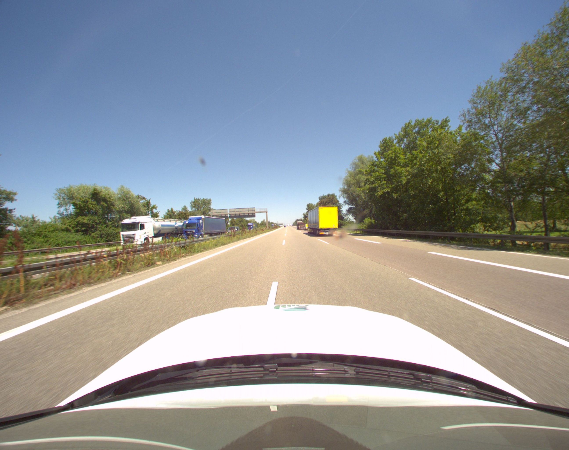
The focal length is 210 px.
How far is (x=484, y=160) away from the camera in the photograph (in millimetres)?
16167

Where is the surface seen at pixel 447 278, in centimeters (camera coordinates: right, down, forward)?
(430, 146, 576)

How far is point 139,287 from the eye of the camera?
5.79 metres

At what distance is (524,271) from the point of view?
6.32m

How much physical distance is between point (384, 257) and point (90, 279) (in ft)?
36.1

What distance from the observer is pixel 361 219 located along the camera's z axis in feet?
203

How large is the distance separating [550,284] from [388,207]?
23.9 meters

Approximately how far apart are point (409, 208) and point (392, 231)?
10.5 ft

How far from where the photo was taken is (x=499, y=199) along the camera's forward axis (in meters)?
16.8

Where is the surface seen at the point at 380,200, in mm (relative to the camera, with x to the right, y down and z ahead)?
(10959, -2730, 25294)

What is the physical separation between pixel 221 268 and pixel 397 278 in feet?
19.3

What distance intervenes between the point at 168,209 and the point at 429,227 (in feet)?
182

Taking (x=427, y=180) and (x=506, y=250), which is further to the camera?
(x=427, y=180)

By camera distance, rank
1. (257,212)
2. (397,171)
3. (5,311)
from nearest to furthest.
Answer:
(5,311), (397,171), (257,212)

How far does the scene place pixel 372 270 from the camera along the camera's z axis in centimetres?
696

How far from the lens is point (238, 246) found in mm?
17002

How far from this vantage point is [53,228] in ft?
98.4

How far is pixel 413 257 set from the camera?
30.8 ft

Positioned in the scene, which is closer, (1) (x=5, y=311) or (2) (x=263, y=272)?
(1) (x=5, y=311)

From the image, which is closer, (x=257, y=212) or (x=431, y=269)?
(x=431, y=269)

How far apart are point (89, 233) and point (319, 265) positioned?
39.4 metres

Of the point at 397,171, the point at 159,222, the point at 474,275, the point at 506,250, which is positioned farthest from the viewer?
the point at 159,222

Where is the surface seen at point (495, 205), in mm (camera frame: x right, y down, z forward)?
(17034, -1485, 17515)
